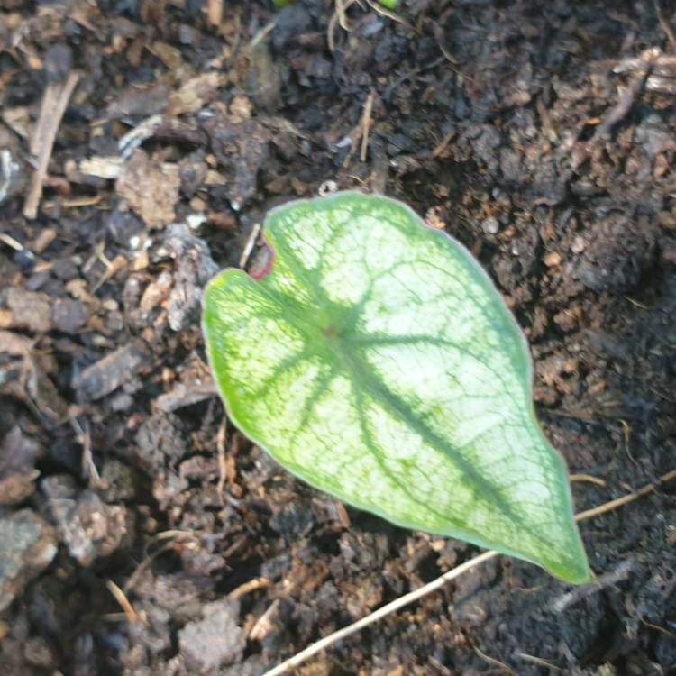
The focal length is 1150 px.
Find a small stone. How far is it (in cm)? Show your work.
Pixel: (86, 522)
Edge pixels: (42, 481), (115, 549)
Span in pixels = √((115 − 42)² + (549 − 481)²) = 100 px
True span ≈ 1.3 cm
Distance = focal length × true span ÷ span in pixels = 1150 × 1.3 ÷ 100 = 14.9 cm
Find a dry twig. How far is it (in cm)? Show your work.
Pixel: (47, 136)
Edge pixels: (27, 217), (70, 73)
Span in pixels = √((70 − 27)² + (217 − 73)²) = 150 px
True span ≈ 2.2 cm
Distance = focal length × true span ÷ span in pixels = 1150 × 2.2 ÷ 150 = 16.9 cm
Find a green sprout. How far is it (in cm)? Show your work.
Pixel: (392, 379)
Edge pixels: (265, 232), (587, 573)
Span in pixels = √((587 − 265)² + (573 − 232)²) = 469 px
True span ≈ 5.4 cm
Distance = focal length × true span ÷ span in pixels = 1150 × 5.4 ÷ 469 = 13.2 cm
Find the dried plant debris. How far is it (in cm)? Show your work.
Pixel: (150, 188)
Edge pixels: (133, 153), (166, 224)
Span in pixels = √((166 − 133)² + (224 − 153)²) = 78 px
True span ≈ 1.1 cm
Distance = focal length × true span ÷ span in pixels = 1150 × 1.1 ÷ 78 = 16.2 cm
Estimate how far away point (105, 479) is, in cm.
15.7
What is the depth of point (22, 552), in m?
0.150
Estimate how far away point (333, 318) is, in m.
0.140
